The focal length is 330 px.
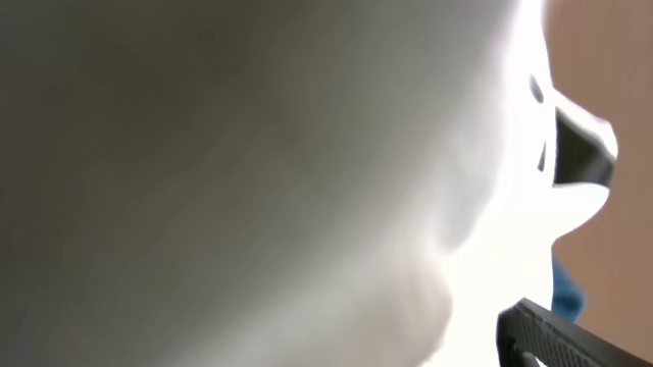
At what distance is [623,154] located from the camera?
0.212m

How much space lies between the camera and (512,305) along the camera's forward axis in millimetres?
85

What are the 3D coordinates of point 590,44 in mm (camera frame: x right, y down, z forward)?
(140, -74, 174)

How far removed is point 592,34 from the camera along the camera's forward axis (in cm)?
17.0

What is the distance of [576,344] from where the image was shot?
0.062m

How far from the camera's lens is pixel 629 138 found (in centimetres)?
20.5

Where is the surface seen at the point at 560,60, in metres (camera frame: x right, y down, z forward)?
(0.130, -0.069, 0.182)

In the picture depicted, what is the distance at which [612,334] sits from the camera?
28.4 cm

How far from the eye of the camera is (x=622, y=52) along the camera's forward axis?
17.2 centimetres

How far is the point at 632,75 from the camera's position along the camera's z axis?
17.9 centimetres

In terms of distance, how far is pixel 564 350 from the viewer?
2.56 inches
